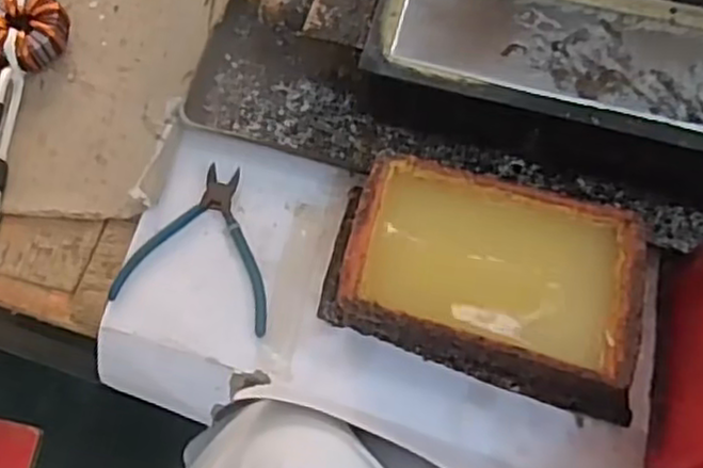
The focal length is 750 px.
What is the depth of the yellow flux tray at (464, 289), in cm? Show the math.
Opposite edges: (337, 238), (642, 324)
Physical size ≈ 23.8 cm
Apparent size = √((642 - 337)² + (324 - 238)²) = 317 px
Depth = focal length · physical size / apparent size = 750 · 23.8 / 317 = 56.3 cm
